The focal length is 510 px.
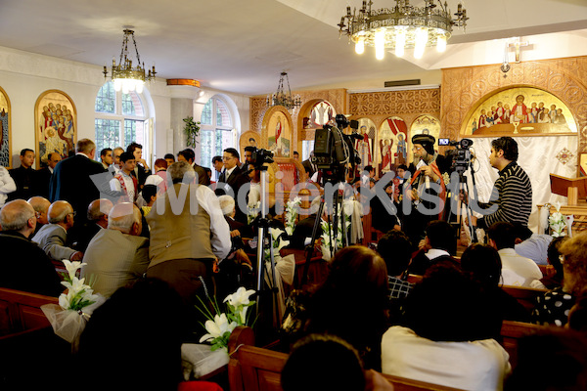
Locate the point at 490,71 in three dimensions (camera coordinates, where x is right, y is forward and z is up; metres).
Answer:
(4.44, 11.42, 2.79)

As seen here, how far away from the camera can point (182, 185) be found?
365 cm

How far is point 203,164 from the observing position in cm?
1591

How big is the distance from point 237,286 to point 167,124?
34.6 ft

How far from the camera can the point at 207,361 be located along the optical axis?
6.76 feet

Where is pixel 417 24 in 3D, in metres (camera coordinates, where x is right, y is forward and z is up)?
(1.59, 6.50, 2.19)

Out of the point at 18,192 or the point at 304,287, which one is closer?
the point at 304,287

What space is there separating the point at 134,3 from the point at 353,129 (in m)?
4.46

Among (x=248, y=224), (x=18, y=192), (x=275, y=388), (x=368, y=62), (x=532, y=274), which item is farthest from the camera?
(x=368, y=62)

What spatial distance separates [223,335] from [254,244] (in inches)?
75.8

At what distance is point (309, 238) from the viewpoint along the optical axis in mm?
5457

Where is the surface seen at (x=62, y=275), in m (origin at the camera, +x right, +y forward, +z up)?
(-1.75, 3.83, -0.60)

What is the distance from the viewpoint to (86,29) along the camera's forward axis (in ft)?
28.6

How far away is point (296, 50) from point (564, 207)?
591 cm

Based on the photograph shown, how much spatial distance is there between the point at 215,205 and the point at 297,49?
7369 mm

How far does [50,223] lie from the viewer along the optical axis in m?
4.43

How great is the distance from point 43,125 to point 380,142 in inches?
332

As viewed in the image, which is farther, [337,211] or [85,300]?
[337,211]

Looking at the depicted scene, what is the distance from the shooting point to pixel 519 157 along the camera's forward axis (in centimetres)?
1138

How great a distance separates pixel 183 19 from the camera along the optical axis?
26.7 ft

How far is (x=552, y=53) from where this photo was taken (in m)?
10.8

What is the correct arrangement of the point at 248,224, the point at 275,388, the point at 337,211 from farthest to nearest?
1. the point at 248,224
2. the point at 337,211
3. the point at 275,388

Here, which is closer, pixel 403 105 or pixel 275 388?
pixel 275 388
